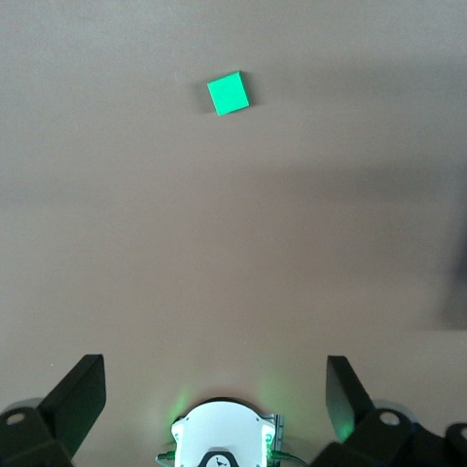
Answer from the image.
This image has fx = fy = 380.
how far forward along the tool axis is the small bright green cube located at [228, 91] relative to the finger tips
Estimated 9.6 inches.

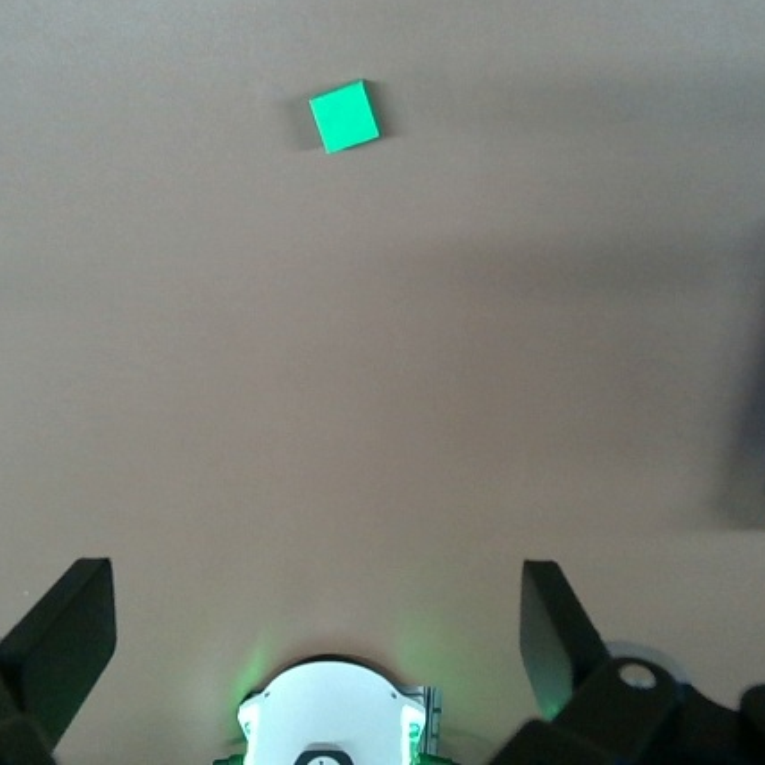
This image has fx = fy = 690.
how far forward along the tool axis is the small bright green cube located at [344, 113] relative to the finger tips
Estimated 11.1 inches.

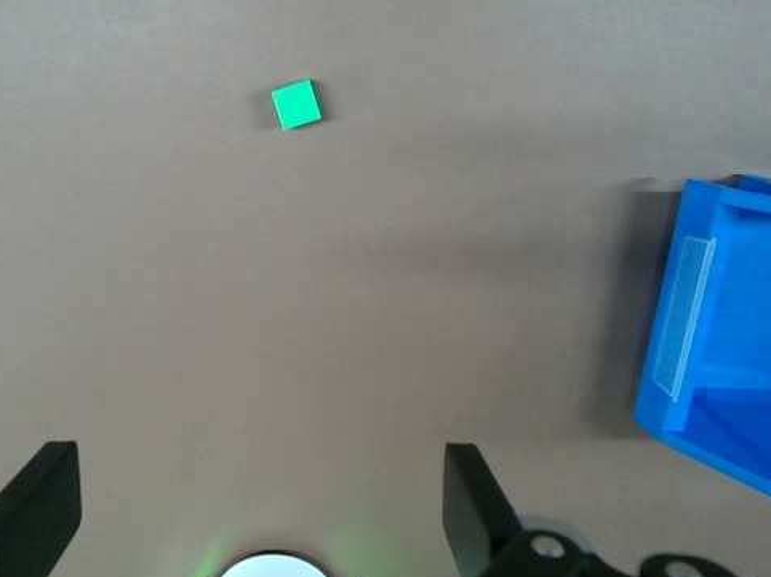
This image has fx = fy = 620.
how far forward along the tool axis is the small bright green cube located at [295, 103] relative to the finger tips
Estimated 15.2 inches.

